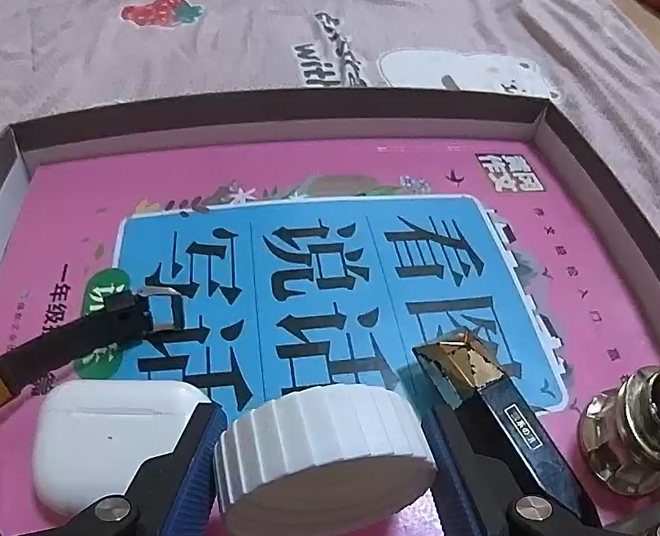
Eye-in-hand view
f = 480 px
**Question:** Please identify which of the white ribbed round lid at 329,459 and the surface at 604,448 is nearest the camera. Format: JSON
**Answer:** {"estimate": "white ribbed round lid at 329,459"}

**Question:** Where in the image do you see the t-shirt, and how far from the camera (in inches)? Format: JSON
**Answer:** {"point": null, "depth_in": null}

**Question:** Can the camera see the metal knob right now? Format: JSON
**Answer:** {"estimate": true}

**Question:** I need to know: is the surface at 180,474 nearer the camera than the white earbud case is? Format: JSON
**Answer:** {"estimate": true}

